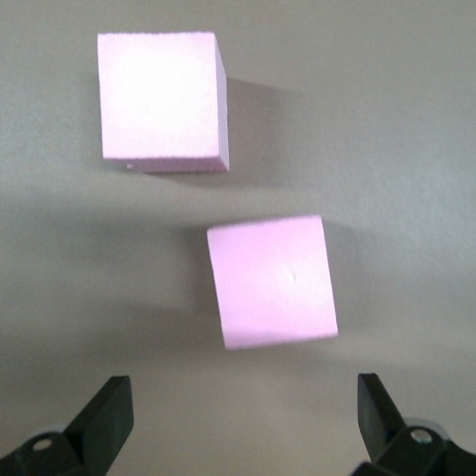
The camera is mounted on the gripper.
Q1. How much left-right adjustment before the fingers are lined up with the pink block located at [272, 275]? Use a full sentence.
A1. The horizontal offset in the image from the tool tip to the pink block located at [272, 275] is 1.2 centimetres to the right.

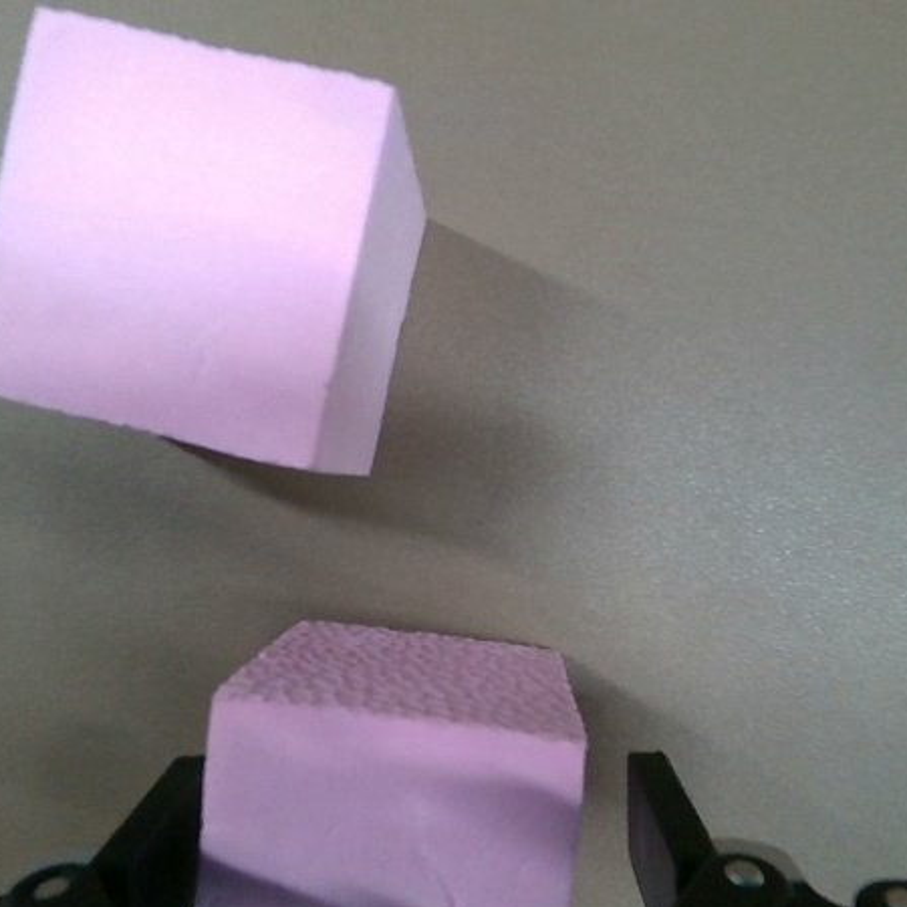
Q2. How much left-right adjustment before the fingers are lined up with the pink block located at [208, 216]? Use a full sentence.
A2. The horizontal offset in the image from the tool tip to the pink block located at [208, 216] is 3.1 centimetres to the left.

